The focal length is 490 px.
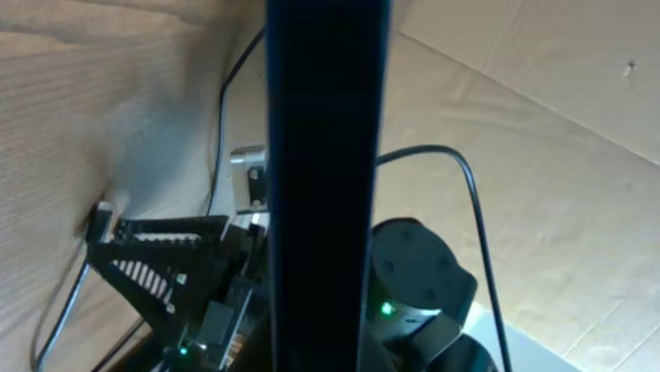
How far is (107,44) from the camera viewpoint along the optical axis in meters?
0.242

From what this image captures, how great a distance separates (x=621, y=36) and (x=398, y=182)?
457mm

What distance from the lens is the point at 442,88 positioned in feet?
2.958

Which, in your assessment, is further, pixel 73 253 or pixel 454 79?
pixel 454 79

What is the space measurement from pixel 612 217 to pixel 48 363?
850 mm

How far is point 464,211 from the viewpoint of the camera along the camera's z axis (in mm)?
958

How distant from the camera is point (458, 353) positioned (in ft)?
1.129

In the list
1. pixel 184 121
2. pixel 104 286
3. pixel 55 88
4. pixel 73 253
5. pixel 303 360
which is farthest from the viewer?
pixel 104 286

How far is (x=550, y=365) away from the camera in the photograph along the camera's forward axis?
340.7 centimetres

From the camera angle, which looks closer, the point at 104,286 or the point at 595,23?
the point at 104,286

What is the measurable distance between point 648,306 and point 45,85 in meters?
0.986

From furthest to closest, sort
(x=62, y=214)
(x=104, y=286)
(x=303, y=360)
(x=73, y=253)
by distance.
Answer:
1. (x=104, y=286)
2. (x=73, y=253)
3. (x=62, y=214)
4. (x=303, y=360)

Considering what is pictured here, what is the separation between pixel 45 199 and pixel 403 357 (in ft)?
0.743

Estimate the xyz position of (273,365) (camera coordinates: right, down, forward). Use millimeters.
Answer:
(-8, 25, 70)

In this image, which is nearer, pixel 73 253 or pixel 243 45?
pixel 73 253

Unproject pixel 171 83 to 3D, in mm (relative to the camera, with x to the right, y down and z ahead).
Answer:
(-104, -67, 315)

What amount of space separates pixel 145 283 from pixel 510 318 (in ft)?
2.823

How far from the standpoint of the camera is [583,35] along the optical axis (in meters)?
0.773

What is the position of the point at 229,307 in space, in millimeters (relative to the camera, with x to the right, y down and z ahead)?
(-61, 74, 301)

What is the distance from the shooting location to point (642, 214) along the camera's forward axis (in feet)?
2.721

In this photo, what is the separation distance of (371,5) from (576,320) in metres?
1.044

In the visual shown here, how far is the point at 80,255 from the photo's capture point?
32.8cm

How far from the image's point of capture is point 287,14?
44mm
